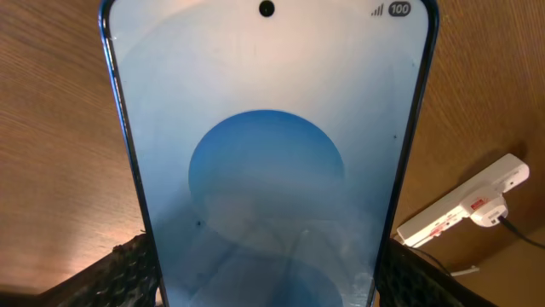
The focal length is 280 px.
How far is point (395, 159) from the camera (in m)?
0.074
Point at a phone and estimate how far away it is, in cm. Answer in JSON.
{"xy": [269, 86], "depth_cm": 6.8}
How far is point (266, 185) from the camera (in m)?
0.079
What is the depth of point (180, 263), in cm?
9.1
